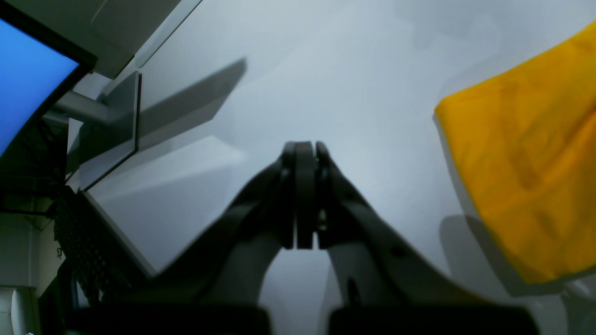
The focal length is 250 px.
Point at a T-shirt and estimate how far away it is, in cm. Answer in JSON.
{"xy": [525, 176], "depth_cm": 18.1}
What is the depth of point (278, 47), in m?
0.38
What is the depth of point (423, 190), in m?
0.23
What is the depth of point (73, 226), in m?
0.54
